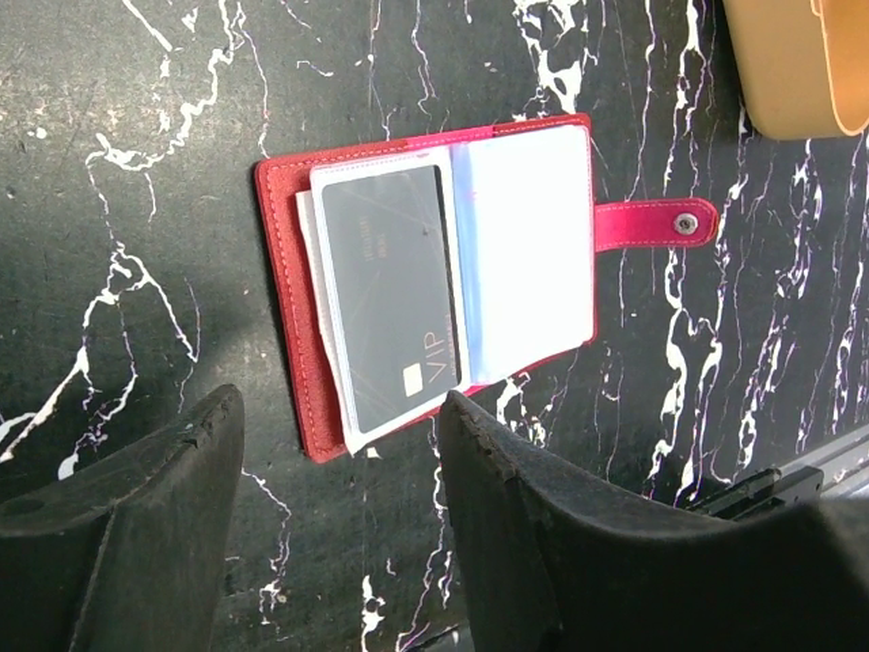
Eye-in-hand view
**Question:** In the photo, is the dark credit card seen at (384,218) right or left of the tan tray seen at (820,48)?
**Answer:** Left

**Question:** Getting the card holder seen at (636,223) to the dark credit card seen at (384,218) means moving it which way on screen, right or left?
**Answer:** Left

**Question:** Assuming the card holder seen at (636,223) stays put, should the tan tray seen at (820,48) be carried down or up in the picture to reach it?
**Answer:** Down

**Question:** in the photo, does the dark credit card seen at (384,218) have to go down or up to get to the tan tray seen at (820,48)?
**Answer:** Up

